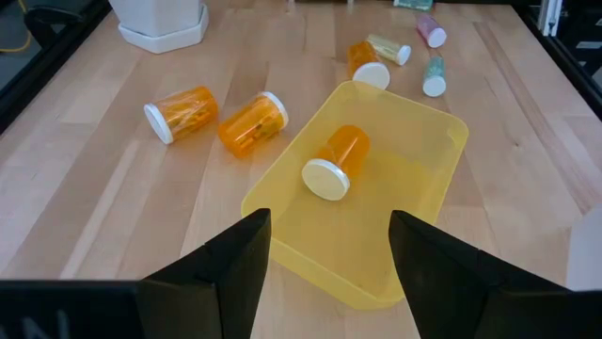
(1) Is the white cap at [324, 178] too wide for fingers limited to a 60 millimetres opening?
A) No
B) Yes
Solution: A
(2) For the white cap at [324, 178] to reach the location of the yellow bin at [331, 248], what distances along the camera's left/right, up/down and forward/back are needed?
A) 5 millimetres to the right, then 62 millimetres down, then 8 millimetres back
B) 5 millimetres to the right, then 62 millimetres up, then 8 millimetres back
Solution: A
